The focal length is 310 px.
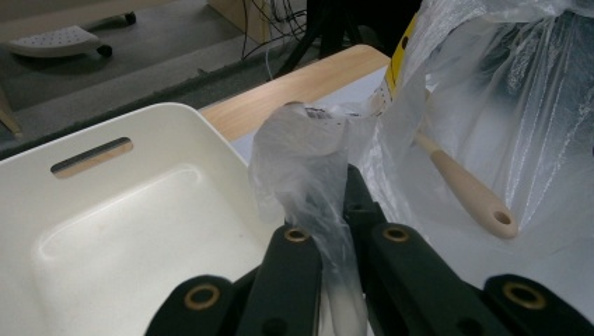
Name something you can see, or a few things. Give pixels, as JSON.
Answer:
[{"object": "wooden spoon", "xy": [465, 186]}]

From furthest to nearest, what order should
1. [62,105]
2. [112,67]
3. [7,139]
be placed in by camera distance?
[112,67] → [62,105] → [7,139]

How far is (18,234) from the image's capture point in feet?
0.902

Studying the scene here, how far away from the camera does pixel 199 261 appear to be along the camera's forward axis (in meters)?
0.298

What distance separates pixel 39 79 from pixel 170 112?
1539 millimetres

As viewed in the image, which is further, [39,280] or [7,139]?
[7,139]

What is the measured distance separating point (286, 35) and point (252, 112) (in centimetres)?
141.6

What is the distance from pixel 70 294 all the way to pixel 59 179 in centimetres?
10.5

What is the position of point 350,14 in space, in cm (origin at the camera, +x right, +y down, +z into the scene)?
(24.5, -70.4, 138.7)

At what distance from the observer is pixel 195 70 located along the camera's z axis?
1.488 meters

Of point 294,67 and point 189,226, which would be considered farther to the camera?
point 294,67

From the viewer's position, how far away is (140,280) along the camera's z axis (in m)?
0.283

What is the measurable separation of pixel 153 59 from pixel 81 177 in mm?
1443

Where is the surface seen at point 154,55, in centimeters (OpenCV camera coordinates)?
(-72.8, -57.7, 154.4)

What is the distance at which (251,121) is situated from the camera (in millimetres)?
455

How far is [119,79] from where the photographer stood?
141.5cm

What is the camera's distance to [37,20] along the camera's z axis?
1014mm

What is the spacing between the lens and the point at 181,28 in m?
1.715
